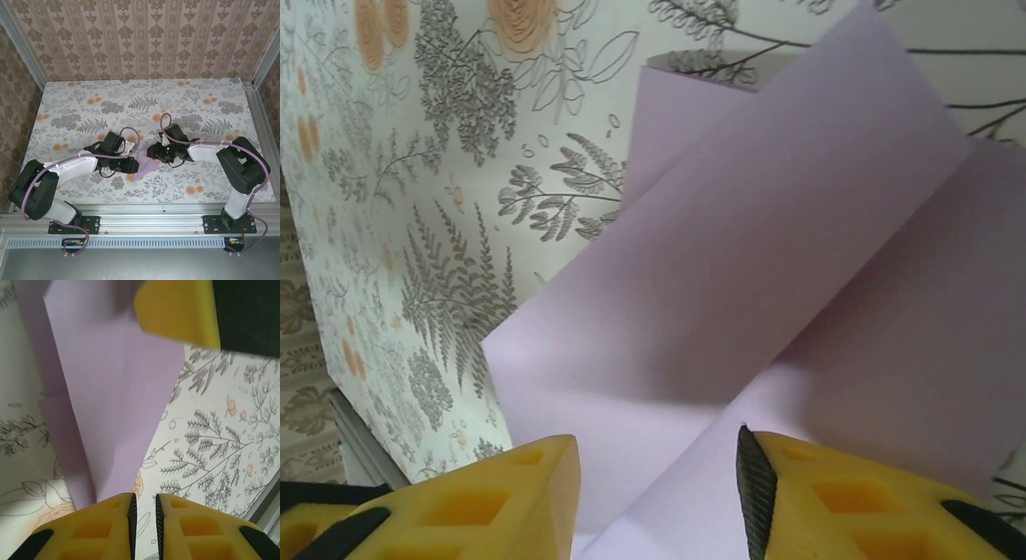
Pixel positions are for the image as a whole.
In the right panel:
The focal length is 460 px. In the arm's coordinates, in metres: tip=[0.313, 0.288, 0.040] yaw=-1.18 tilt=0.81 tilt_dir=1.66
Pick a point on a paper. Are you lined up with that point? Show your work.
Paper: pixel (769, 269)
Going straight down, the gripper lands at: (703, 427)
Error right in the image ≈ 0.013 m
Error up in the image ≈ 0.038 m
Image right, in the arm's axes = (cos(yaw), sin(yaw)) = (cos(-1.18), sin(-1.18)) = (0.381, -0.925)
Image up, in the arm's axes = (-sin(yaw), cos(yaw)) = (0.925, 0.381)
Move = error right · image right + error up · image up = 0.013 · (0.381, -0.925) + 0.038 · (0.925, 0.381) = (0.040, 0.002) m
New position = tip + move = (0.313, 0.288) + (0.040, 0.002) = (0.353, 0.290) m
Distance to move = √(0.040² + 0.002²) = 0.040 m
Lined up (within 0.02 m)? 0.040 ≥ 0.02, so no
